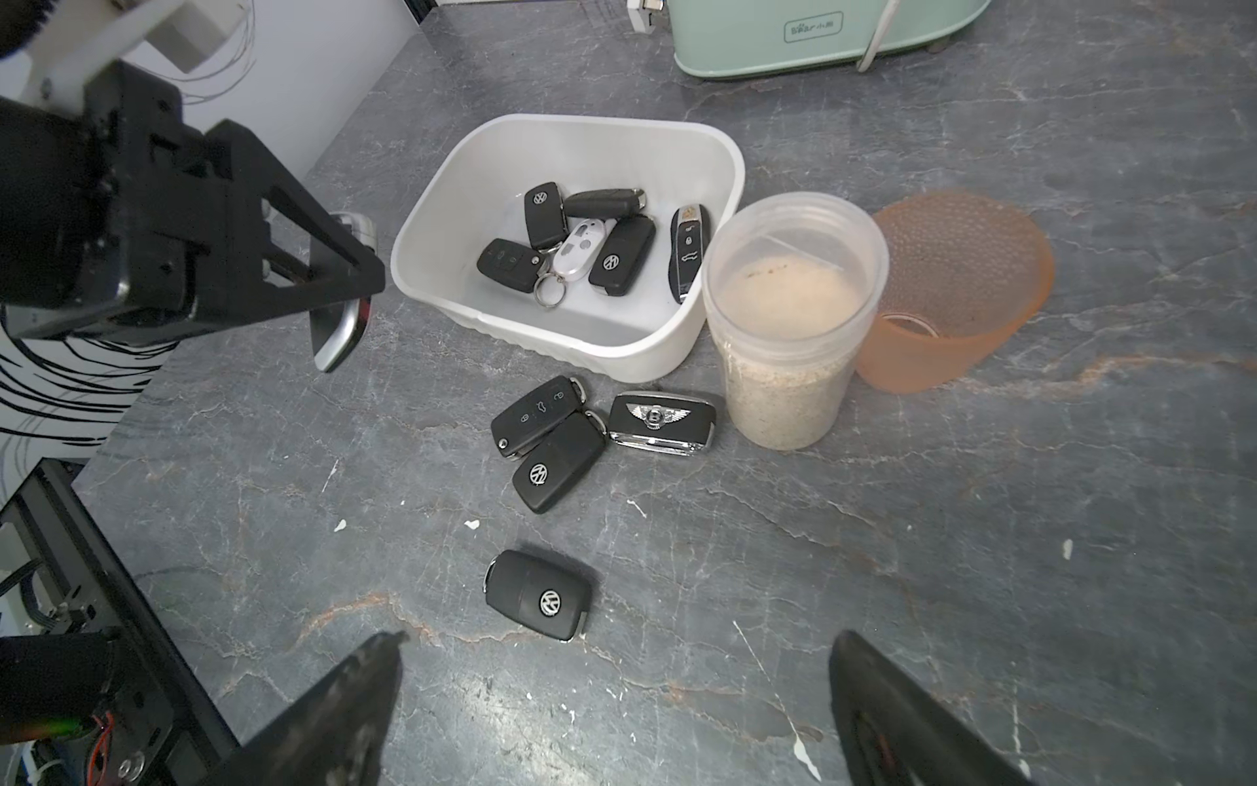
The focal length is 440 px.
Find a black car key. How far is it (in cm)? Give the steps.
Location: (534, 593)
Edge pixels: (487, 571), (586, 616)
Span in pixels = √((586 - 487)² + (616 - 571)²) = 109 px
Real span ≈ 6.7 cm
Distance = focal length × real span / span in pixels = 440 × 6.7 / 109 = 27.0 cm
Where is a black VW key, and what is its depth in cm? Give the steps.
Location: (626, 249)
Edge pixels: (603, 290), (645, 215)
Span in pixels = √((645 - 603)² + (290 - 215)²) = 86 px
Real span ≈ 6.6 cm
Distance = focal length × real span / span in pixels = 440 × 6.6 / 86 = 33.8 cm
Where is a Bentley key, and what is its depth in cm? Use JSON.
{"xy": [691, 222], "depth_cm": 31.7}
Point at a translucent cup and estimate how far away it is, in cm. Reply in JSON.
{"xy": [796, 263], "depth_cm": 16.7}
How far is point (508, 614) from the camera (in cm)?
25.5
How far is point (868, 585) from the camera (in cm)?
22.0
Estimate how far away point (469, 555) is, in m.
0.294
